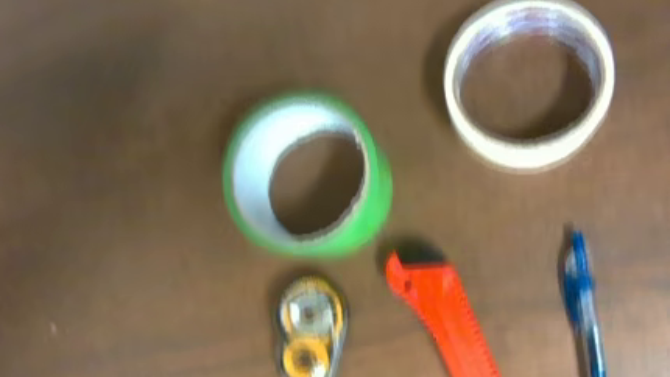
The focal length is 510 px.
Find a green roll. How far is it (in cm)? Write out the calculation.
Location: (299, 117)
Edge pixels: (307, 92), (307, 256)
Size in the image = 256 - 92 = 164 px
True size ≈ 9.0 cm
Depth = focal length · true size / size in the image = 510 · 9.0 / 164 = 28.0 cm
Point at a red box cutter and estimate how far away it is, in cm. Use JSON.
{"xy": [421, 276], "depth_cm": 29.2}
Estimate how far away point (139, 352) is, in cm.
34.7
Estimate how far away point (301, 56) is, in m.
0.338
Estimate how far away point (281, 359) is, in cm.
31.4
